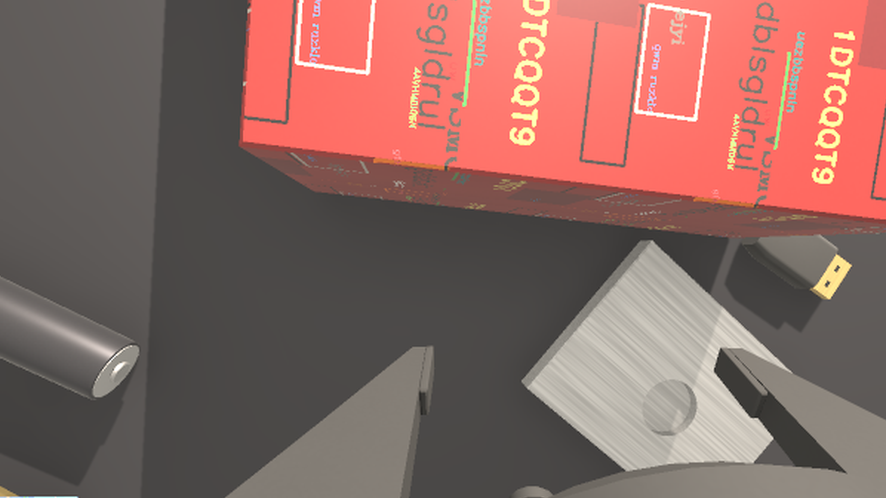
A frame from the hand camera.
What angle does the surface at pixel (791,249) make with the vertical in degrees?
90
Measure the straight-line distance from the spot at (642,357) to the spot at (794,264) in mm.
61
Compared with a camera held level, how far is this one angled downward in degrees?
86
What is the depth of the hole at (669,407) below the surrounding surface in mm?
4
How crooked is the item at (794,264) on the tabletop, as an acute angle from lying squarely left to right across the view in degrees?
33
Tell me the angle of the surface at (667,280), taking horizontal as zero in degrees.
0
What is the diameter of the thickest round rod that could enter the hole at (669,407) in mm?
19
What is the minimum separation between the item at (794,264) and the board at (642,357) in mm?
22
